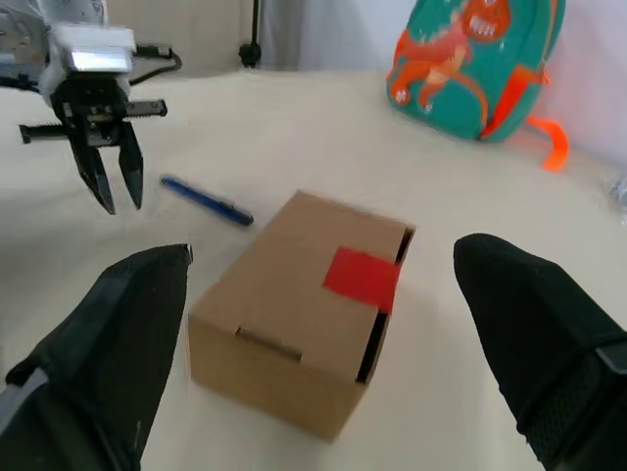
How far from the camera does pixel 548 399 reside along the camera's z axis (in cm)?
6.7

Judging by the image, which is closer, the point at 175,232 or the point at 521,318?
the point at 521,318

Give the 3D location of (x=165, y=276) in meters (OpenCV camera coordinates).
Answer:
(-0.032, 0.010, 0.084)

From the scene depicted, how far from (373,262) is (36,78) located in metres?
0.271

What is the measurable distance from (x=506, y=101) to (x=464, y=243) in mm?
560

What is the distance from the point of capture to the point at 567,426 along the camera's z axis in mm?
63

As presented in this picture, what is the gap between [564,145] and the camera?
0.612 metres

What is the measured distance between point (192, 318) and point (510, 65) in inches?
22.66

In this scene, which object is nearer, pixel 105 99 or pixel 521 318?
pixel 521 318

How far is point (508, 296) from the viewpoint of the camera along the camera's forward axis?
7.6 cm

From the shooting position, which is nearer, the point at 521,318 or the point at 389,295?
the point at 521,318

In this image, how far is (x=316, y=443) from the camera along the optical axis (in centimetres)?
20.0

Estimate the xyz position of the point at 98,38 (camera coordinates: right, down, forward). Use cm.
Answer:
(-13.8, -12.4, 25.0)

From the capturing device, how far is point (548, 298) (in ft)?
0.220

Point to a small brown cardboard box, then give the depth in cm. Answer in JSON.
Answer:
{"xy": [303, 339], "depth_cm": 18.8}

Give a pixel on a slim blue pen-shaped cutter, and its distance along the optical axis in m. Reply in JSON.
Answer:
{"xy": [206, 198], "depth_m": 0.374}

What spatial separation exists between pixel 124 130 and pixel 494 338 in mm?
308

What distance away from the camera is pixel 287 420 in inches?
8.14

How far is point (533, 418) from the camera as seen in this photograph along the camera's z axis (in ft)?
0.231
